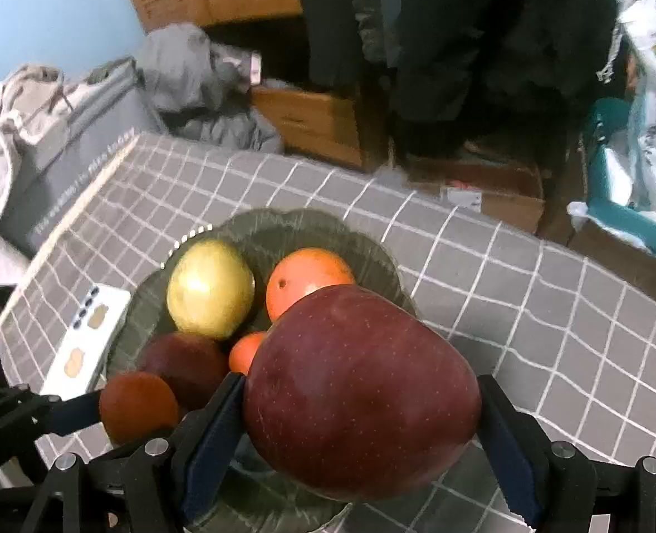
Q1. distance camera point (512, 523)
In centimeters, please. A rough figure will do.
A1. 14 cm

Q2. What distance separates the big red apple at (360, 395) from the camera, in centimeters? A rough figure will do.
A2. 8 cm

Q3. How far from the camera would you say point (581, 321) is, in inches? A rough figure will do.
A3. 8 in

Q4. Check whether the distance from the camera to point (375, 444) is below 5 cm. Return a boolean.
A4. false

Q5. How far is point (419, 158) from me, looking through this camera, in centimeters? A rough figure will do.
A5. 65 cm

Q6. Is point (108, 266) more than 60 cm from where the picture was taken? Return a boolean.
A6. false

